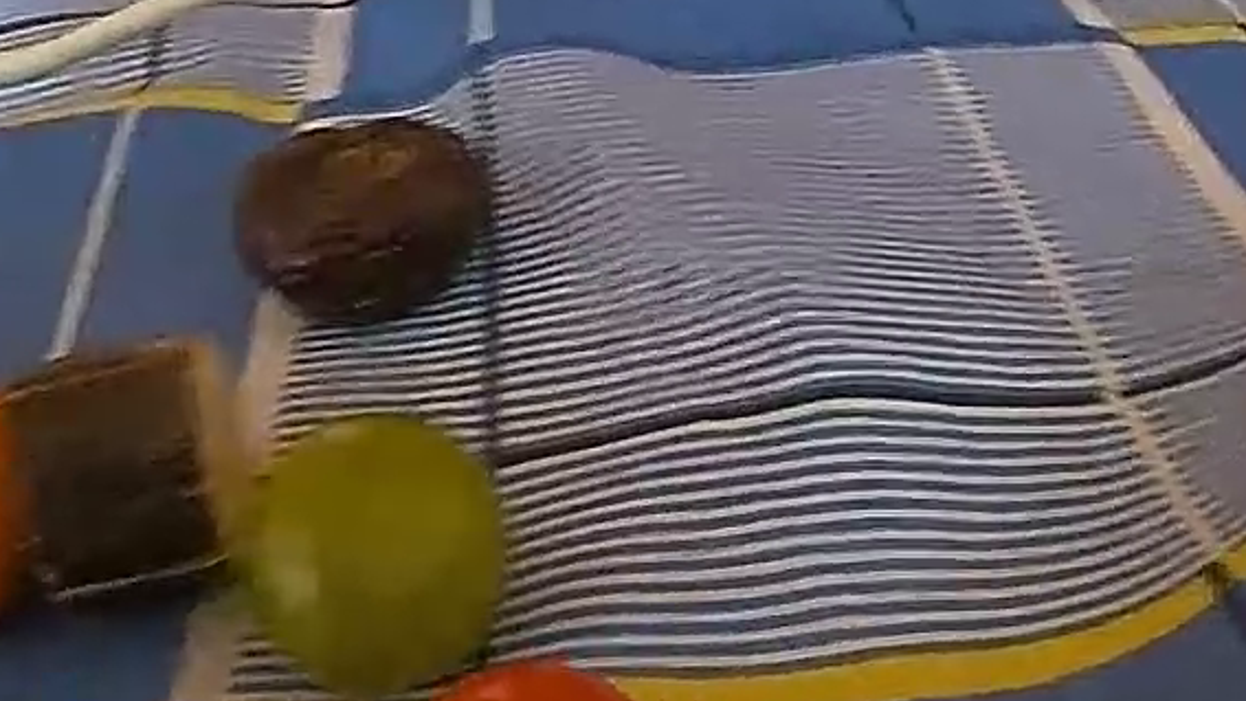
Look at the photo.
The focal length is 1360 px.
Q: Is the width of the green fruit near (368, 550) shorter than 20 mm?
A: No.
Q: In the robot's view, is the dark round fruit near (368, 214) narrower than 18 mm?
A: No.
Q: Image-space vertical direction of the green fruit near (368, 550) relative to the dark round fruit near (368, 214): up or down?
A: Down.
